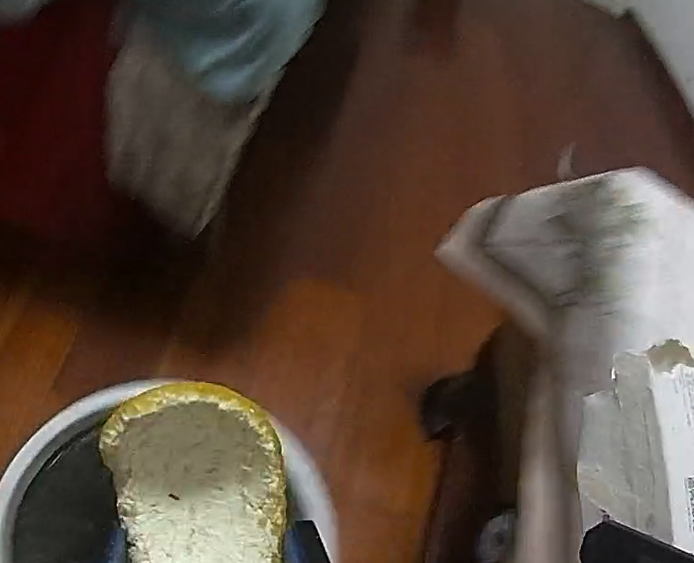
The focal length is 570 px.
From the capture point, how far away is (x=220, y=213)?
33.99 inches

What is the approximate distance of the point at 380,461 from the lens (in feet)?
2.265

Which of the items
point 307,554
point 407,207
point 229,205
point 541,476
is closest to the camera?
point 307,554

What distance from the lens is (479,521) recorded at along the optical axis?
0.605 metres

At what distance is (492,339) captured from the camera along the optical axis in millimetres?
618

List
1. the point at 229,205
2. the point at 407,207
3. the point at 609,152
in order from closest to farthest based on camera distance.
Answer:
the point at 229,205
the point at 407,207
the point at 609,152

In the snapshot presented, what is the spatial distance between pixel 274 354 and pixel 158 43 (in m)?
0.428

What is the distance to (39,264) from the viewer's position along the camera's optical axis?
2.394 ft

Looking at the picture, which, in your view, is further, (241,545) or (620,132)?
(620,132)

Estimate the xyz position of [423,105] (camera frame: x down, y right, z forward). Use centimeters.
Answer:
(-38.1, 17.8, 119.0)

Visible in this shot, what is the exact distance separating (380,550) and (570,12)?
215.6 cm

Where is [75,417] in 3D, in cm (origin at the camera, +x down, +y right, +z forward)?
(9.5, -19.3, 36.2)

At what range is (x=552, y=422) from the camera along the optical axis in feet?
1.272

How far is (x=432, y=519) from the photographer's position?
640 mm

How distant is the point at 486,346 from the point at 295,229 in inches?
14.62

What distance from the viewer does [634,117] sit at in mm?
1526

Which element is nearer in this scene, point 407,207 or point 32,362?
point 32,362

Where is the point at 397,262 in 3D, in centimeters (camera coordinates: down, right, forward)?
(-3.2, 8.0, 89.3)

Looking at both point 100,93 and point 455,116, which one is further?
point 455,116

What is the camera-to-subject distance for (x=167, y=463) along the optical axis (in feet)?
0.381

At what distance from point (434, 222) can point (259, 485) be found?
88.2 cm

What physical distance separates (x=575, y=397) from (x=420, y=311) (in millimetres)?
487

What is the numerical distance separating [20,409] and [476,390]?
1.844ft
